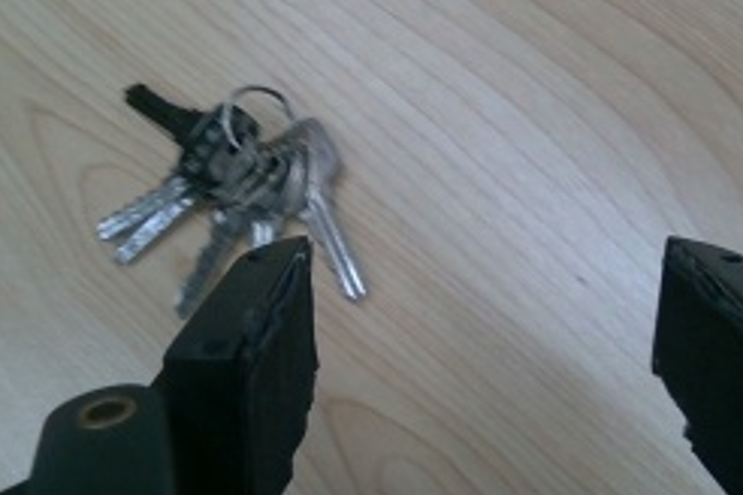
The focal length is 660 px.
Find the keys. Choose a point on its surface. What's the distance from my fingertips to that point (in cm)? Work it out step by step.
Where the fingertips would meet: at (482, 285), depth ≈ 11.2 cm
Keys: at (231, 188), depth ≈ 17.4 cm
Ahead = object depth - fingertip depth = 17.4 - 11.2 = 6.2 cm
Right of the fingertips ≈ -6.2 cm
Down from the fingertips ≈ -2.2 cm
Total distance = sqrt(ahead^2 + right^2 + down^2) = sqrt(6.2^2 + (-6.2)^2 + (-2.2)^2) = 9.0 cm
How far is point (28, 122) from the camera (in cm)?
19.5
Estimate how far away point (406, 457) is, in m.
0.160
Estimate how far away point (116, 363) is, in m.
0.174
